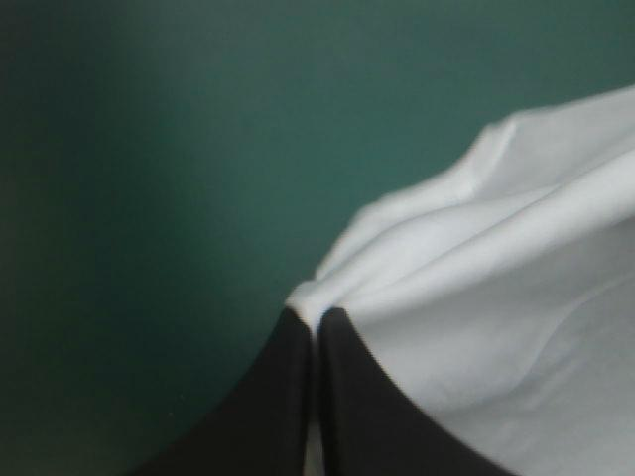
Of the surface at (424, 418) and the surface at (101, 308), the one farther from the camera is the surface at (101, 308).
Seen from the camera, the surface at (520, 55) lies at a depth of 0.480 m.
Measured from the camera, the farther of the surface at (263, 436) and the surface at (558, 95) is the surface at (558, 95).
Looking through the camera, the surface at (22, 158) is about 0.418 m away.
Taking depth into account, the surface at (22, 158) and the surface at (520, 55) are 0.463 m apart.
Looking through the camera, the surface at (160, 17) is about 0.465 m away.
